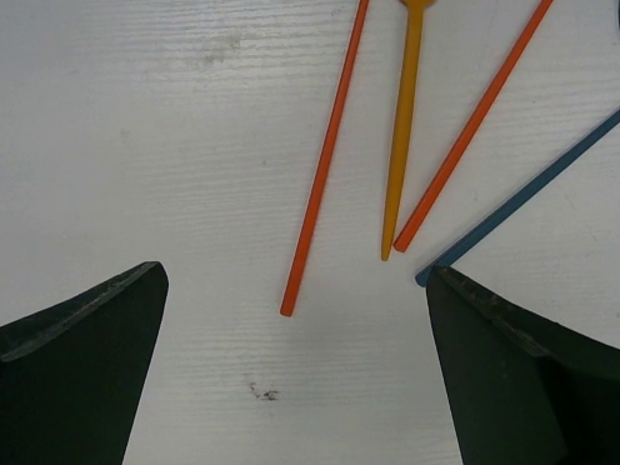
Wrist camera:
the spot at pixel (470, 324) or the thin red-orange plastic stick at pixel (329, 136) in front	spot at pixel (470, 324)
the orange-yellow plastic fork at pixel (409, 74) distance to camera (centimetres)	24.2
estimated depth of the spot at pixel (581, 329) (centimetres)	26.4
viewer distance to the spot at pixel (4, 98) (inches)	10.1
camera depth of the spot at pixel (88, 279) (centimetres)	27.1
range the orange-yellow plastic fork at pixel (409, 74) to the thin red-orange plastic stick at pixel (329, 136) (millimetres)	51
